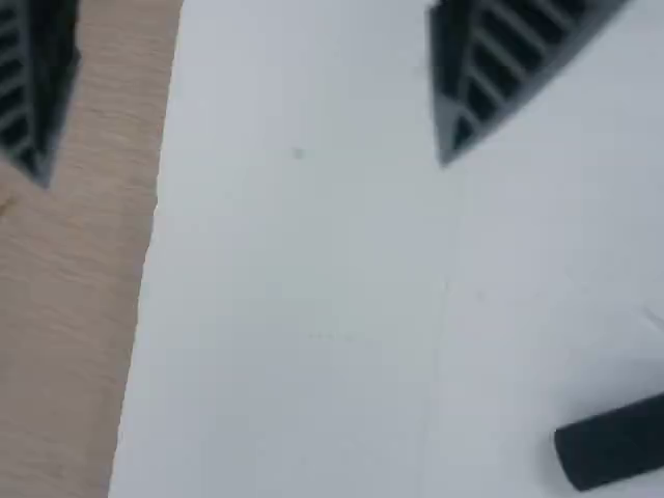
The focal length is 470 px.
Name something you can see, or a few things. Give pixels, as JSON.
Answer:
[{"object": "black cylindrical sleeve", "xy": [613, 440]}, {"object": "light wooden table", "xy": [73, 311]}]

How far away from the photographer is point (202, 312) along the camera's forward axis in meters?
0.260
